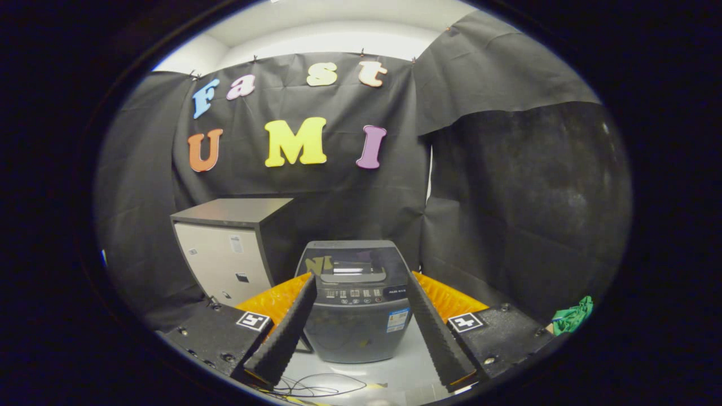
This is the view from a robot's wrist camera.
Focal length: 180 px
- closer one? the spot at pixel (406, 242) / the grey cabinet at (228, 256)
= grey cabinet at (228, 256)
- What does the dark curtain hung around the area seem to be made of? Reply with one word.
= Fabric
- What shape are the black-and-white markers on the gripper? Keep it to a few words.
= Flat squares
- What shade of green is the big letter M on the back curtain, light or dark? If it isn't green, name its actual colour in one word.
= Yellow
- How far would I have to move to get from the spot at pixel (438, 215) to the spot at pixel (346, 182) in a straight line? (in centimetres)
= 55.9
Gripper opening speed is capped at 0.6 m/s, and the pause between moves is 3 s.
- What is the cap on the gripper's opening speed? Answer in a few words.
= 0.6 m/s
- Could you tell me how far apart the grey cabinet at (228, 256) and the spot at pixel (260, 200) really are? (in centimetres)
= 33.5
